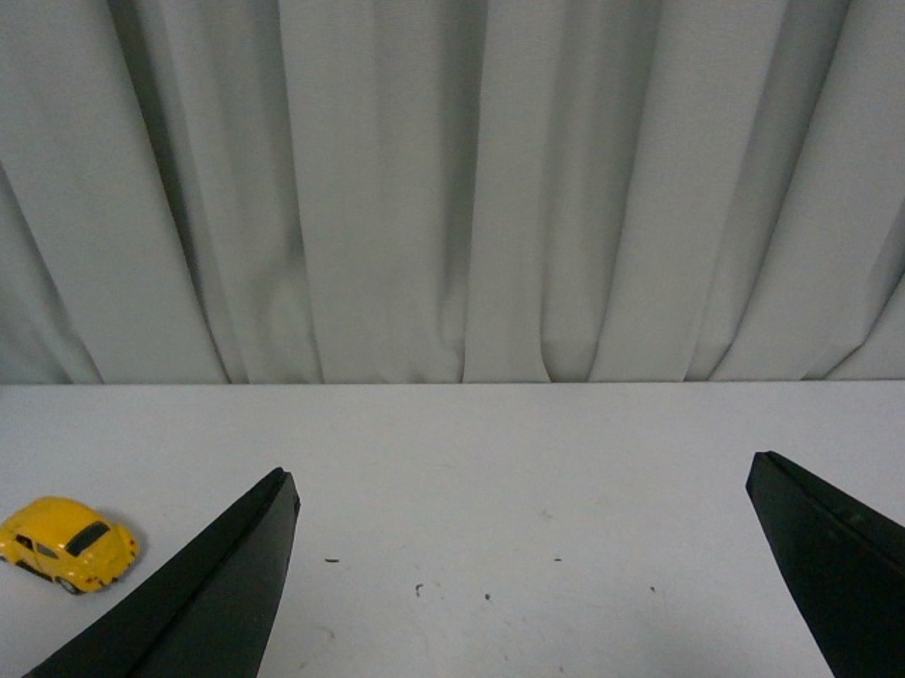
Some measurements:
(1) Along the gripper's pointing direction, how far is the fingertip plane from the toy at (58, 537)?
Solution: 173 millimetres ahead.
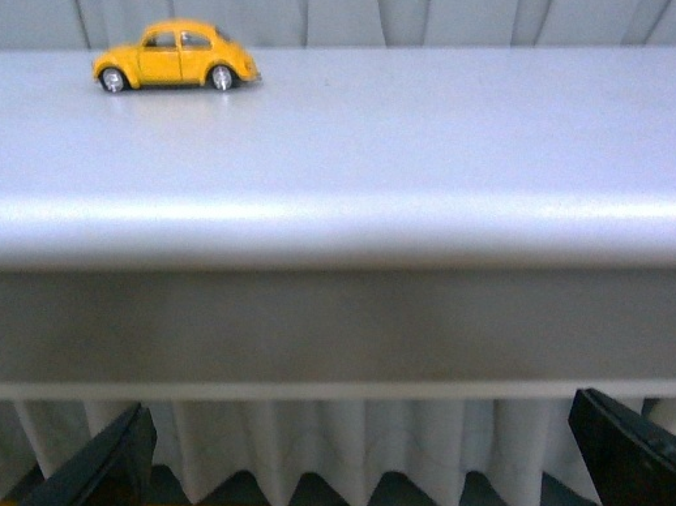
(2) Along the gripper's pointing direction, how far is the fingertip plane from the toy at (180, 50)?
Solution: 315 millimetres ahead.
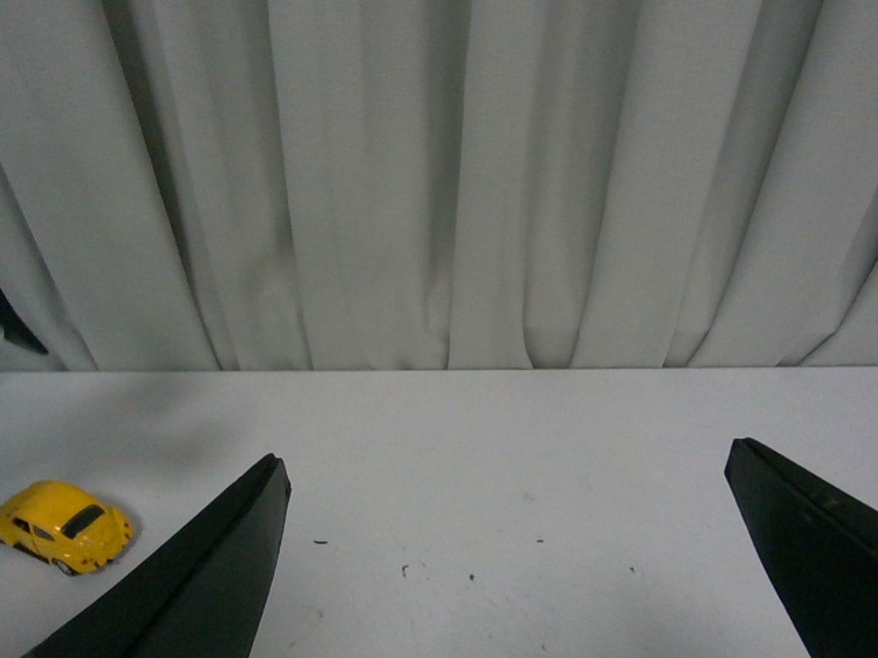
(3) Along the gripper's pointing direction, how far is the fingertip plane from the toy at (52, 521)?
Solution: 172 millimetres ahead.
